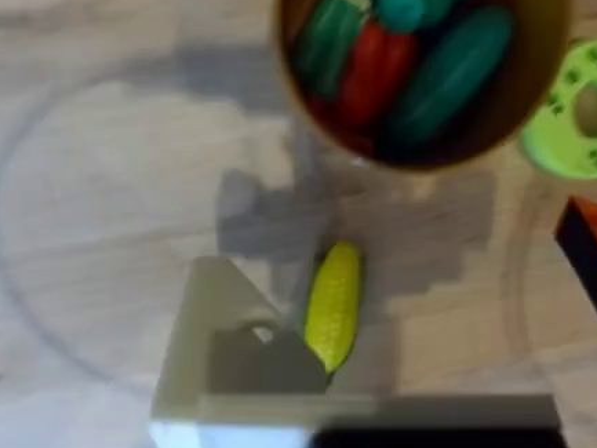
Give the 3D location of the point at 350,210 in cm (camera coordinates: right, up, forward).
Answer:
(3.6, 0.9, 33.7)

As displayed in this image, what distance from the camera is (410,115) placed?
0.278 meters

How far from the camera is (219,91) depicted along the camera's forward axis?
328mm

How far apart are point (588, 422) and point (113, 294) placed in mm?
344

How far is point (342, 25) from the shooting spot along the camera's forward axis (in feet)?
0.871

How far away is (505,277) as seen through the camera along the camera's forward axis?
34.9 cm

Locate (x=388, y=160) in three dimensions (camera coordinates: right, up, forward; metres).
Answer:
(0.054, 0.038, 0.299)

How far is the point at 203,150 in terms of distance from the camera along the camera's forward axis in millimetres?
328

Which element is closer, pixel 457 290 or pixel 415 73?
pixel 415 73

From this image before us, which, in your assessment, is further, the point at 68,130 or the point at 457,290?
the point at 457,290

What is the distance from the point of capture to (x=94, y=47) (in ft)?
1.050

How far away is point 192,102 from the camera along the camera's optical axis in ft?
1.071

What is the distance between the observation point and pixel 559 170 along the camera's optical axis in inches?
13.13

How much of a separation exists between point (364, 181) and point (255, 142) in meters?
0.077

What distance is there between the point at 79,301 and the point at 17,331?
0.132ft

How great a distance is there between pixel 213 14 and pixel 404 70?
0.133 metres

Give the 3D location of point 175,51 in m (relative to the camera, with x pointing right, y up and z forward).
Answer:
(-0.078, 0.110, 0.325)

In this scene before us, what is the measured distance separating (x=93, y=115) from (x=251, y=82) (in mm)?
101

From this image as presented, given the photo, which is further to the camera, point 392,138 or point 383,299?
point 383,299

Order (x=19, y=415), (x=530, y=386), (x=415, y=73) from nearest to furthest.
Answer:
1. (x=415, y=73)
2. (x=19, y=415)
3. (x=530, y=386)

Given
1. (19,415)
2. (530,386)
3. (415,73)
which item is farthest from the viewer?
(530,386)

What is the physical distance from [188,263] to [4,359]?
123mm

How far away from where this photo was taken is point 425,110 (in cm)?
27.3
